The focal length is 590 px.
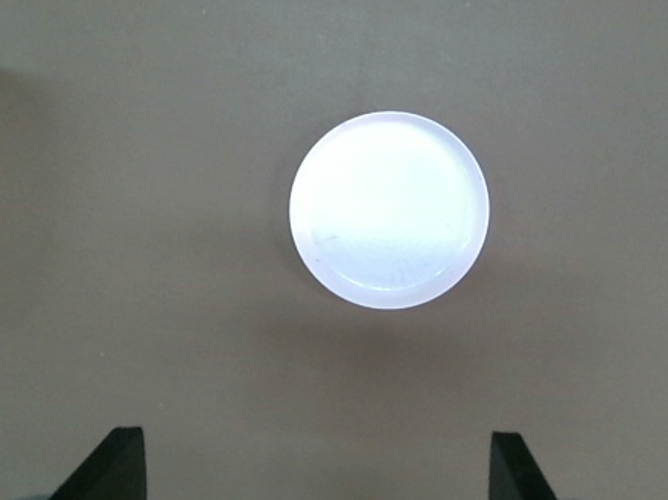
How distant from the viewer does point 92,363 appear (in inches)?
23.99

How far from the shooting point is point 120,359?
23.88 inches

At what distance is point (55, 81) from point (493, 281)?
1.506ft

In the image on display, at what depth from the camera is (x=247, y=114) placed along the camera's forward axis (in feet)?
1.815

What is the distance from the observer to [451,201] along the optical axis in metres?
0.552

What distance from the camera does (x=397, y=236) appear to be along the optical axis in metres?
0.562

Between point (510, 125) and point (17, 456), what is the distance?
60.4 centimetres

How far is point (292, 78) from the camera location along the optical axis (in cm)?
54.4

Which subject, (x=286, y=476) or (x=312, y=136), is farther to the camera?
(x=286, y=476)

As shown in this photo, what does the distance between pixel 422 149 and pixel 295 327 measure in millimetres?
213

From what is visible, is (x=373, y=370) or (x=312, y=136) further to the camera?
(x=373, y=370)

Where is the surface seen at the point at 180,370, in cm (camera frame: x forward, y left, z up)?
(60.5, 15.4, -12.1)

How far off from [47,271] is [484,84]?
0.460 meters

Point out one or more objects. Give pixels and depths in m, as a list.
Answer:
- plate (390, 210): 0.558 m

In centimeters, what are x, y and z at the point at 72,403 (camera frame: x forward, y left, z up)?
(61.8, 26.8, -15.7)

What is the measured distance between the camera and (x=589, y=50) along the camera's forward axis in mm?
523

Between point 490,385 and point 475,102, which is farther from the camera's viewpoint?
point 490,385

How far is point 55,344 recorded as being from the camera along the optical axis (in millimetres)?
608
